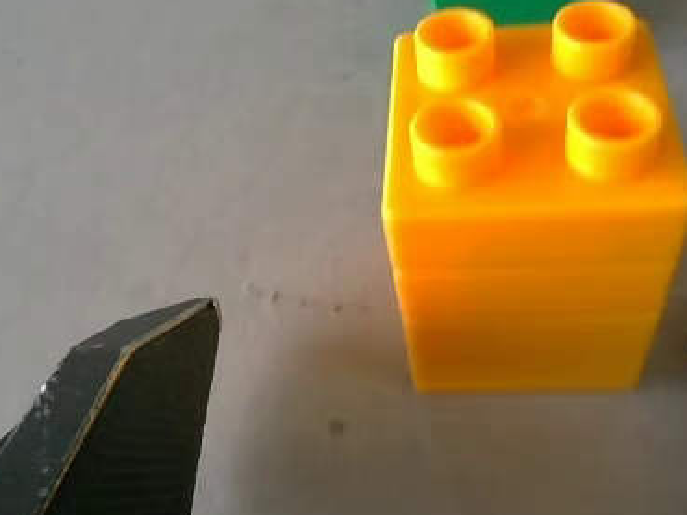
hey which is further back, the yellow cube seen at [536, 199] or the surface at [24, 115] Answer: The surface at [24, 115], I'd say.
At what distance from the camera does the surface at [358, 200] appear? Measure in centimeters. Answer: Depth: 12.3 centimetres.
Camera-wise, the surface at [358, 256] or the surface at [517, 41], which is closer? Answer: The surface at [517, 41], by the look of it.
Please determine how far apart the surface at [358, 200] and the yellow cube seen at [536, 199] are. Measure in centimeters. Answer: My estimate is 5.4 centimetres.
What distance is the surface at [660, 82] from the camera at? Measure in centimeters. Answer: It's 8.0 centimetres away.
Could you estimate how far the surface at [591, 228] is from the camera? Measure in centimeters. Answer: I'd say 7.2 centimetres.
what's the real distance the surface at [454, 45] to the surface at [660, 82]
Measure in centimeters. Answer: About 2.4 centimetres, straight-line.
